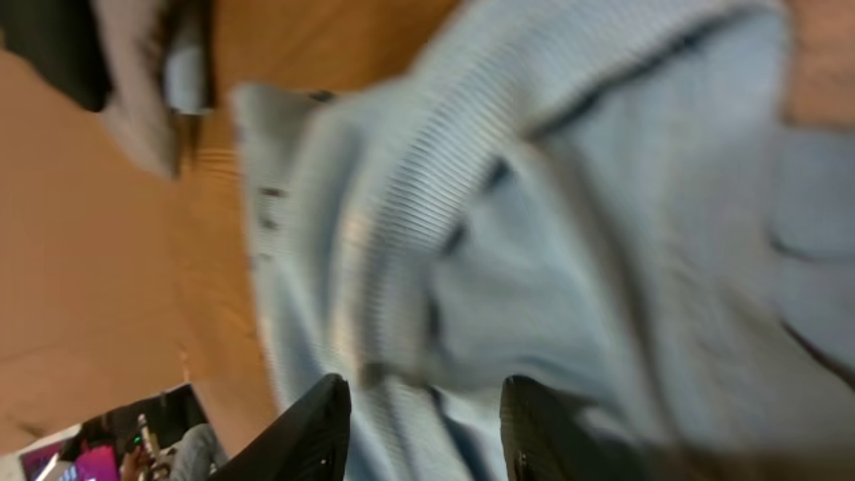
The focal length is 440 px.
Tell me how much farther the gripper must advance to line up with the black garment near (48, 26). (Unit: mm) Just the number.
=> 312
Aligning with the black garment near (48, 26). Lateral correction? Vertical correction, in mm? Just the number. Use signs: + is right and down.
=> -304, -83
